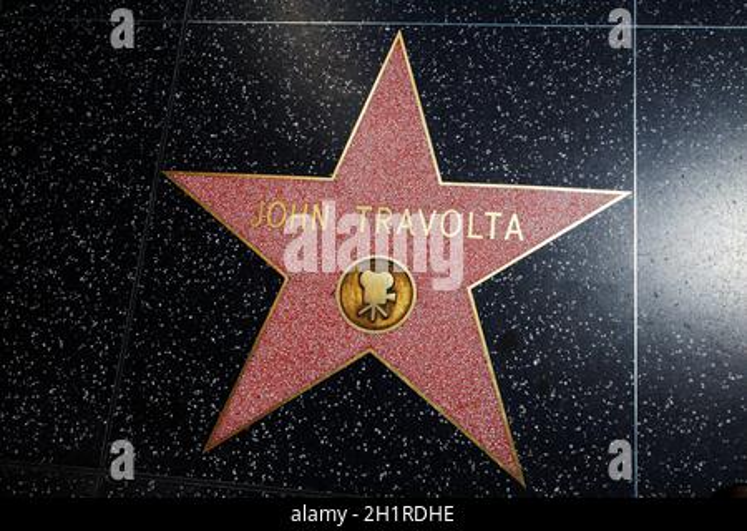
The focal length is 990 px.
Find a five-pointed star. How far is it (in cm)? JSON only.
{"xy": [434, 316], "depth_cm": 187.8}
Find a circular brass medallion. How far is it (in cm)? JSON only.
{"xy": [375, 294], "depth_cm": 188.5}
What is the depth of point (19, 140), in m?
1.998
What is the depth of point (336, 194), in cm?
191.6
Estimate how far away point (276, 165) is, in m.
1.940
